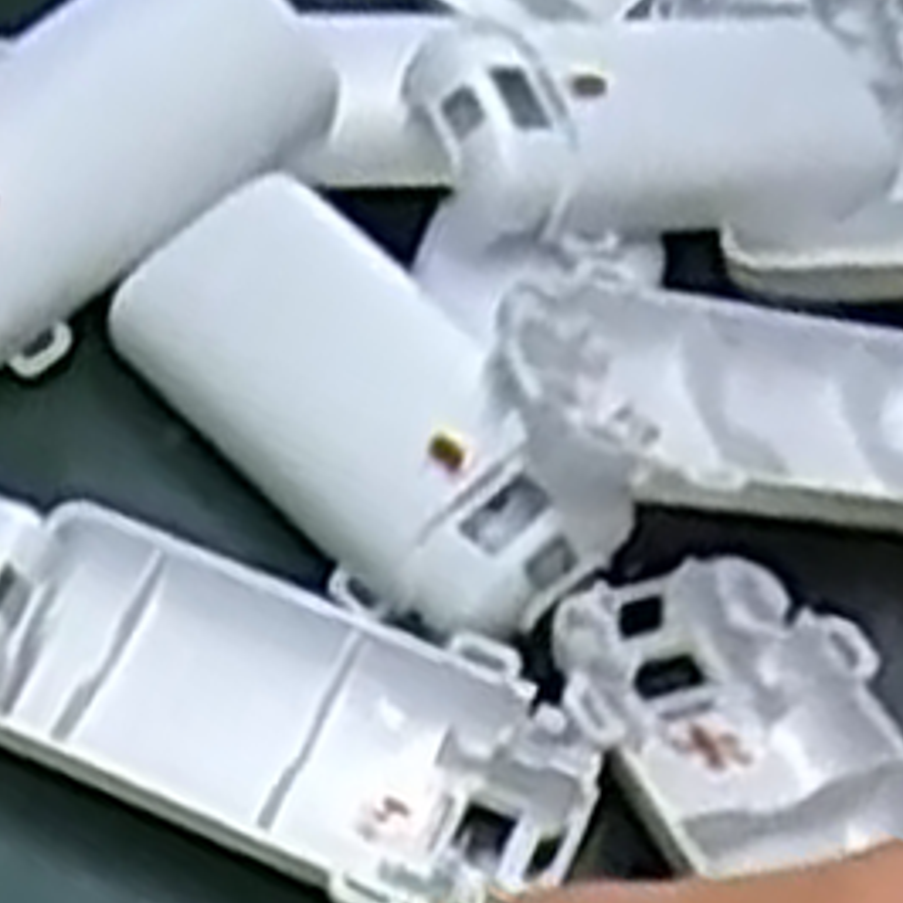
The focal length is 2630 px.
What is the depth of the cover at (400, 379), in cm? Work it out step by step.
Opposite edges: (181, 231), (561, 595)
Actual size ≈ 8.7 cm
Size in pixels = √((561 - 181)² + (595 - 231)²) = 526 px
Depth = focal length · actual size / size in pixels = 2630 · 8.7 / 526 = 43.5 cm
